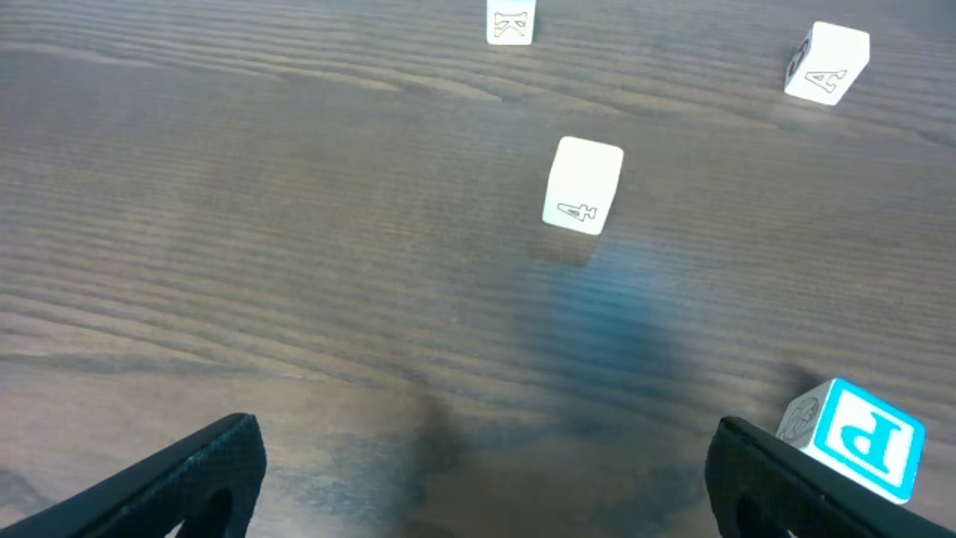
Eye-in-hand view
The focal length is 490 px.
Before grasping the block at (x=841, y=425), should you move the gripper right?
Yes.
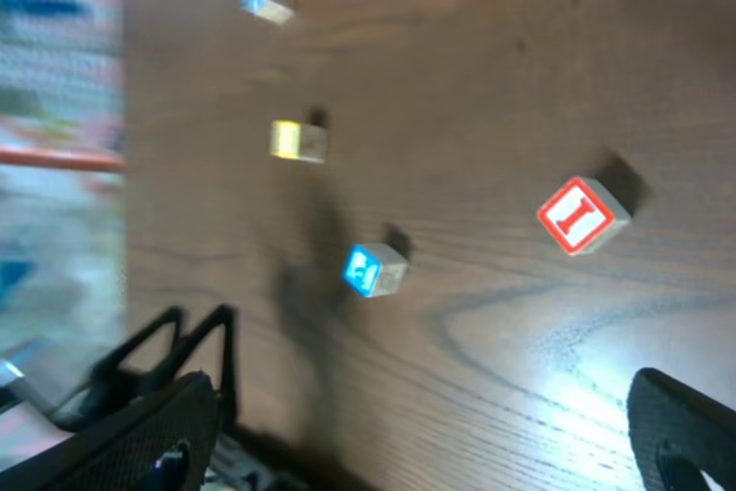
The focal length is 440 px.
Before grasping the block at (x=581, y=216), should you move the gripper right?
Yes.
